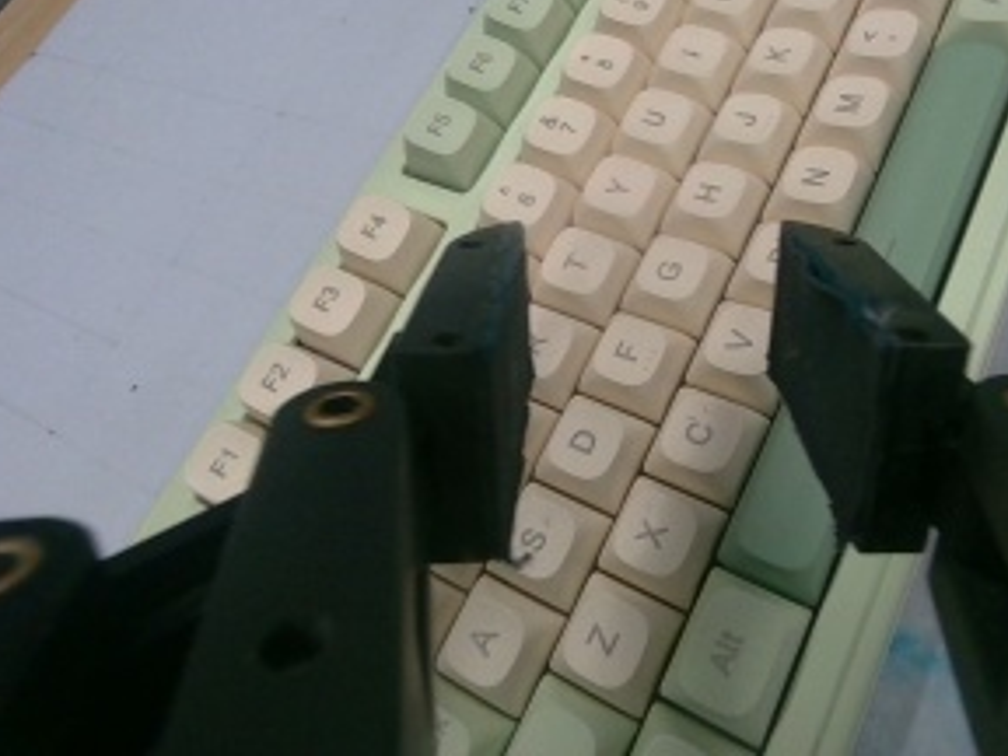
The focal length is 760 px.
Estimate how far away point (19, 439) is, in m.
0.222
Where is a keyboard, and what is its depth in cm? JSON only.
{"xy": [722, 75], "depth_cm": 16.8}
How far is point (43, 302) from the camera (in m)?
0.246
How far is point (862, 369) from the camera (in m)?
0.081
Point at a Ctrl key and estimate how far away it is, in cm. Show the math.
Pixel: (729, 673)
Opposite edges: (682, 635), (785, 679)
Apparent span = √((785 − 682)² + (679 − 635)²) = 112 px
Real span ≈ 1.7 cm
Distance from the camera = focal length × real span / apparent span = 760 × 1.7 / 112 = 11.5 cm
